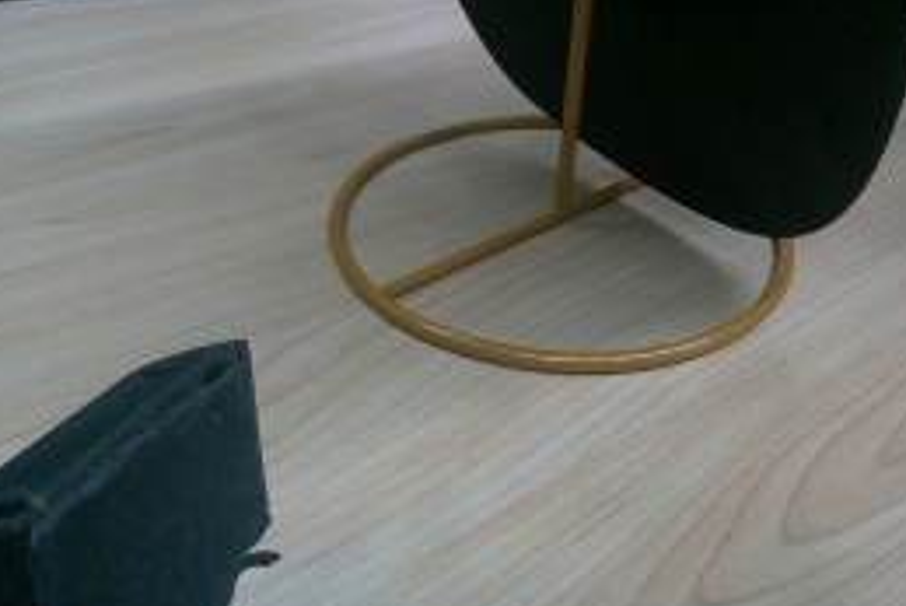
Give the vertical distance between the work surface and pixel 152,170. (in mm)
0 mm

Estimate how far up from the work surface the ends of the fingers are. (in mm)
63 mm

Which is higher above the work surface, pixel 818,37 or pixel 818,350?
pixel 818,37

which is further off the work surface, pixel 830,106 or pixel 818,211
pixel 830,106

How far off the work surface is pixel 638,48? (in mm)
67 mm

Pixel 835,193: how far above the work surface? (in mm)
47 mm

